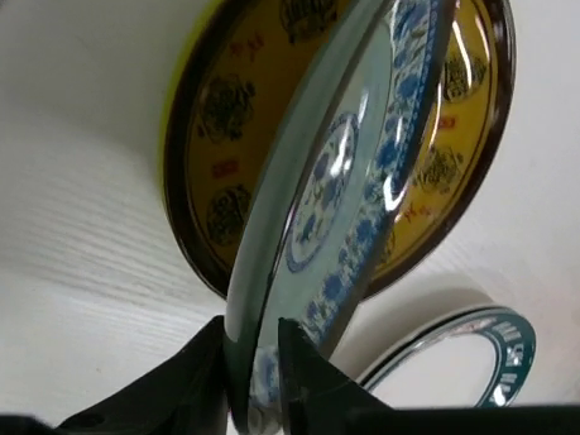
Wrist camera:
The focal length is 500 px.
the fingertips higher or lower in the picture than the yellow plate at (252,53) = lower
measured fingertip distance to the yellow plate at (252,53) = 8.6 cm
